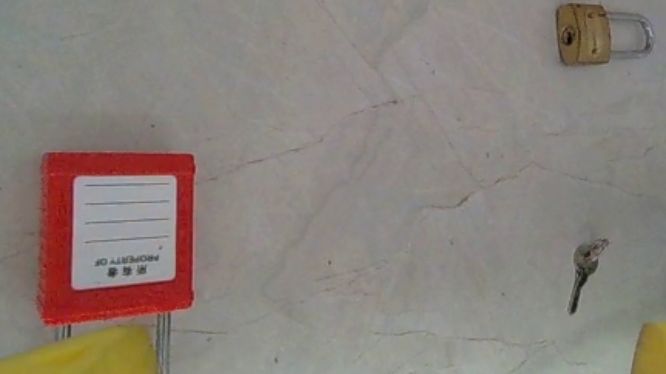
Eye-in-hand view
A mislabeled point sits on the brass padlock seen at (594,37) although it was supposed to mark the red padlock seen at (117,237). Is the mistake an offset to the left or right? right
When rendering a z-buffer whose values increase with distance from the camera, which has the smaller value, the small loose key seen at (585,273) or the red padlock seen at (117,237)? the red padlock
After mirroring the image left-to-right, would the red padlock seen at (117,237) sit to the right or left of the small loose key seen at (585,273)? right
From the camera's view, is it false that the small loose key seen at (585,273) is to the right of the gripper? no
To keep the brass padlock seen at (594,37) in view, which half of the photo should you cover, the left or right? left
